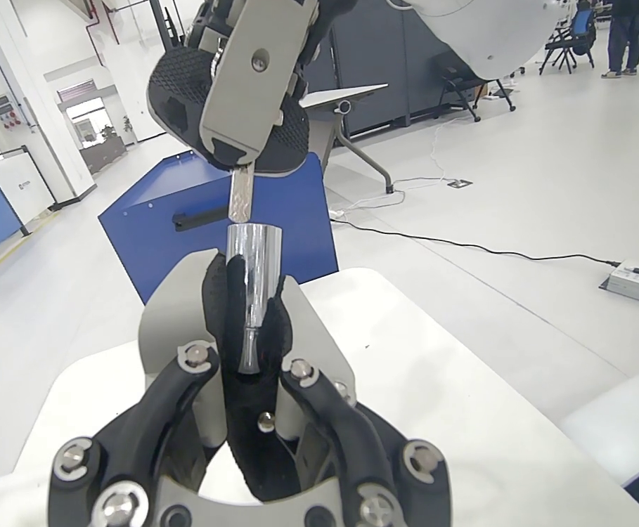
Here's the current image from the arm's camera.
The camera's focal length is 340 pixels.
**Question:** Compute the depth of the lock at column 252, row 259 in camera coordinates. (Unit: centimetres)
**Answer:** From where the picture was taken, the lock at column 252, row 259 is about 11.4 cm away.

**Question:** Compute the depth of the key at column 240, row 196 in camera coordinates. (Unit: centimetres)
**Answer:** The range from the camera to the key at column 240, row 196 is 11.6 cm.

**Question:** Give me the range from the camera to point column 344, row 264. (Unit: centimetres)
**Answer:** The distance between the lens and point column 344, row 264 is 192.4 cm.

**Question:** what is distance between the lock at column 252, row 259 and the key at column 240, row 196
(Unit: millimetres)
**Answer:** Between the lock at column 252, row 259 and the key at column 240, row 196, the distance is 23 mm.

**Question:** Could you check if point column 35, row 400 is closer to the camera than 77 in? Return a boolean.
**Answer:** true

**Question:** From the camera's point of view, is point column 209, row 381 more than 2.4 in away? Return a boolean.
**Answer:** true

